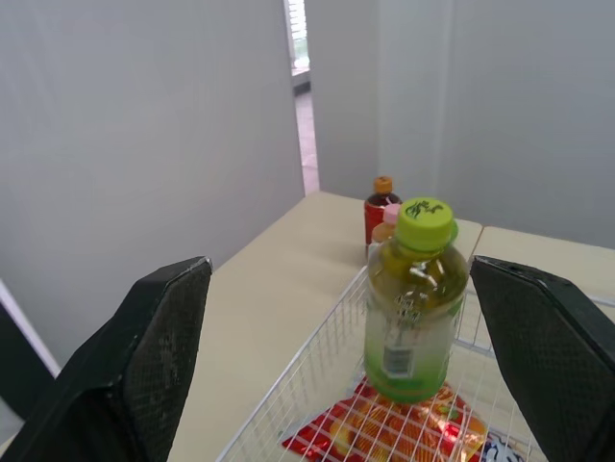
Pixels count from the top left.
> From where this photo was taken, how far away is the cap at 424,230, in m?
Around 0.191 m.
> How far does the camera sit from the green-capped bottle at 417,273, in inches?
Around 7.9 in.
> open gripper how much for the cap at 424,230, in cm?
Around 2.7 cm.
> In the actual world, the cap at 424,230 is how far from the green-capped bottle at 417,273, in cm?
Around 2.5 cm.
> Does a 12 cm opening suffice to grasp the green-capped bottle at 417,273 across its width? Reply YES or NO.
YES.
